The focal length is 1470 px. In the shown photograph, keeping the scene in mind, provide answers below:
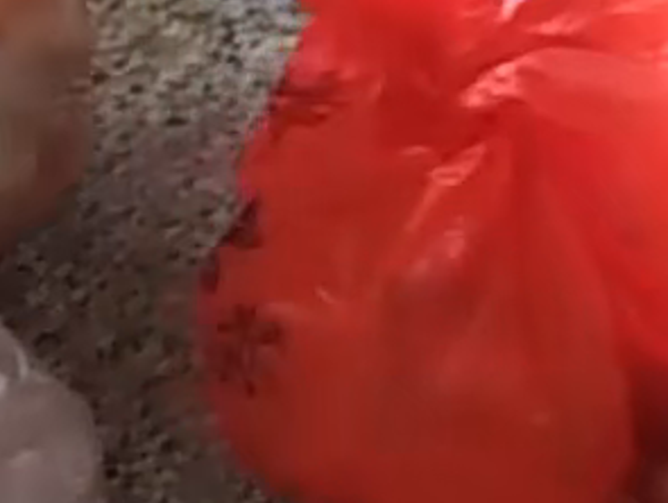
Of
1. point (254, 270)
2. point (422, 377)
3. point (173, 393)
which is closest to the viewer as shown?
point (422, 377)

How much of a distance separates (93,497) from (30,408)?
41 mm

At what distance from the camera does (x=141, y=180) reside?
0.628m

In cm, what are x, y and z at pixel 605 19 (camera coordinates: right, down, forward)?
(8.3, -7.1, 44.8)

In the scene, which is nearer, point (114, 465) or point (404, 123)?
point (404, 123)

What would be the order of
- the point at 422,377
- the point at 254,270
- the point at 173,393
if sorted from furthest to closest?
1. the point at 173,393
2. the point at 254,270
3. the point at 422,377

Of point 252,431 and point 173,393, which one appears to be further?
point 173,393

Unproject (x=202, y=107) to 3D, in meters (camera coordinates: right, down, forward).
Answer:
(-0.057, -0.062, 0.641)

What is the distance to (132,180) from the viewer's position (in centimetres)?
62.8

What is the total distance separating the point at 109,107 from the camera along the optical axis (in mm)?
641

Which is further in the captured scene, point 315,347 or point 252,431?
point 252,431

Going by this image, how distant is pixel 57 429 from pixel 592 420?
211 mm

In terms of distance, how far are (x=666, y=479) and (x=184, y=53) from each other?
30.3 centimetres

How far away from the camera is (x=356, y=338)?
1.339 feet

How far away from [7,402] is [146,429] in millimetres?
67

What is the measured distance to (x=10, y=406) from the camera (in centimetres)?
53.9

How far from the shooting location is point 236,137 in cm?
63.5

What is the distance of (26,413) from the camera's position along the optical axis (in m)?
0.542

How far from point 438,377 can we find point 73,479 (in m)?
0.190

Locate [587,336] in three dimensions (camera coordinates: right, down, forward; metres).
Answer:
(0.075, 0.025, 0.437)

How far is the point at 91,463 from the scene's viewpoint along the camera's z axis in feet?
1.807

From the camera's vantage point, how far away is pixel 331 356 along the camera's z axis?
413mm

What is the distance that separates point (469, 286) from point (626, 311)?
2.44 inches
